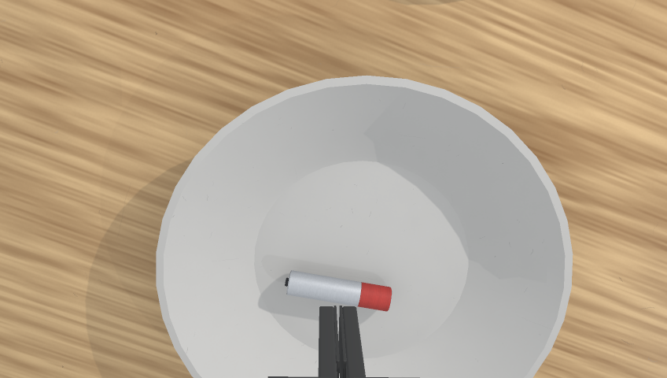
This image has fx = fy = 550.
Query: what depth is the plate @ (367, 218) at
No need to be exact.
Result: approx. 230 millimetres
Query: Is the plate @ (367, 218) on the gripper's right or left side?
Result: right
Query: Which is nearer the gripper: the battery @ (338, 290), or pixel (427, 377)?
Result: the battery @ (338, 290)
